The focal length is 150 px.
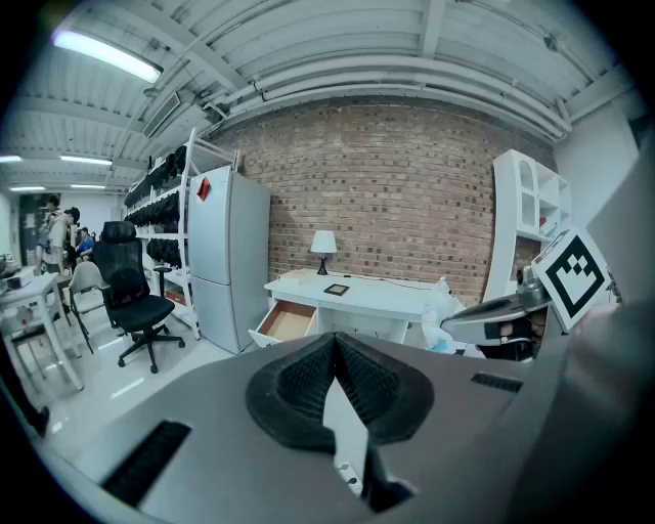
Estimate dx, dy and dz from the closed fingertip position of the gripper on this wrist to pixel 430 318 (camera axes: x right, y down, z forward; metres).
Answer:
(0.116, 0.021, 0.058)

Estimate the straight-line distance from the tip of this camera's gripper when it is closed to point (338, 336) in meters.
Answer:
0.010

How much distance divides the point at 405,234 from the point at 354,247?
1.505ft

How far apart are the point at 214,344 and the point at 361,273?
1582 millimetres

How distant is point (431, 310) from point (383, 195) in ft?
4.190

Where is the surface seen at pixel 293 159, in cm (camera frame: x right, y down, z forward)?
(-38.1, -101.3, 137.9)

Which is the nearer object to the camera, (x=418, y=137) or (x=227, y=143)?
(x=418, y=137)

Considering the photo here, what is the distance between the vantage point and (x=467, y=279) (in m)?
1.152

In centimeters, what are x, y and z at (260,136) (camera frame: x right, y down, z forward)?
(-81.8, -142.8, 142.5)

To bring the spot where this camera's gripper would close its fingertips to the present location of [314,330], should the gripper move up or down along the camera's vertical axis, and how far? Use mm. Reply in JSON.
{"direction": "down", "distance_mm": 386}

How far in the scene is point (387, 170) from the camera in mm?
1202

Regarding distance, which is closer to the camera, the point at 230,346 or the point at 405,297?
the point at 405,297

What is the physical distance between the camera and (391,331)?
1.107m

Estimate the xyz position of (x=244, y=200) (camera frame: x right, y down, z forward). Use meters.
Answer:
(-0.684, -0.468, 1.081)

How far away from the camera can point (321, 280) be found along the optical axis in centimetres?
112.0

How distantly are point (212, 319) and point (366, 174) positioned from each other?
186.9 cm

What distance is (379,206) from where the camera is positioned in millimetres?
1264

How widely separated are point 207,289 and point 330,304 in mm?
1030

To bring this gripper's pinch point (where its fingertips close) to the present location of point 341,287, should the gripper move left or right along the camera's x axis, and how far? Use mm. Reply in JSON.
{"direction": "right", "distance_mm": 59}

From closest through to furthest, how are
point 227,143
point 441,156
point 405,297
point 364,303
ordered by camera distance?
1. point 364,303
2. point 405,297
3. point 441,156
4. point 227,143

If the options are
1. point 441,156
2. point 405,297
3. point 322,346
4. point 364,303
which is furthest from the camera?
point 441,156

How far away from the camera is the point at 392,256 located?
4.251 feet

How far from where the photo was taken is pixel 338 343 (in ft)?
0.325

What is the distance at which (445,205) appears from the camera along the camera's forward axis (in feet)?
3.687

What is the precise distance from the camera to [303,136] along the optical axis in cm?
132.1

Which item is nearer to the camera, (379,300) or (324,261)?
(379,300)

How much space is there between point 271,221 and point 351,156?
101.0cm
